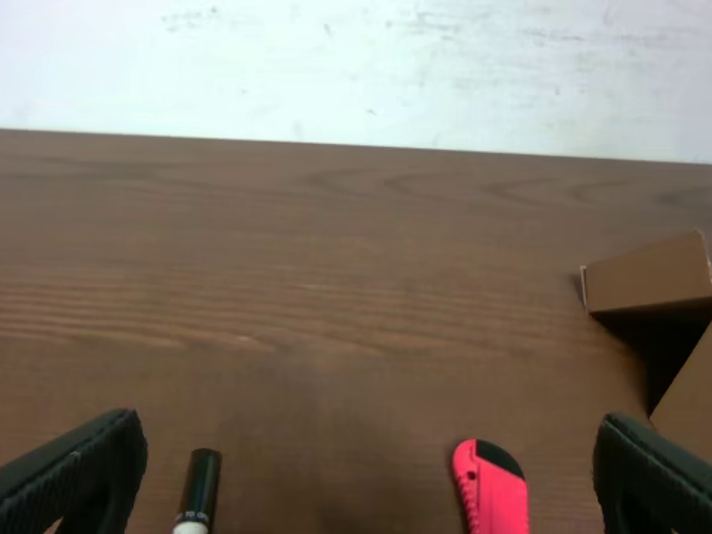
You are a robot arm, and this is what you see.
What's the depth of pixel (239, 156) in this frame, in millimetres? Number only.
553
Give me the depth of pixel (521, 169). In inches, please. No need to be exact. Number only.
22
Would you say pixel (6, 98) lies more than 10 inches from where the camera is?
yes
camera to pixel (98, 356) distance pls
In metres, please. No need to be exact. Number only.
0.31
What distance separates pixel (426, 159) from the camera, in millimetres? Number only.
573
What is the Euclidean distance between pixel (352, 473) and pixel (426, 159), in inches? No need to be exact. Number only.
16
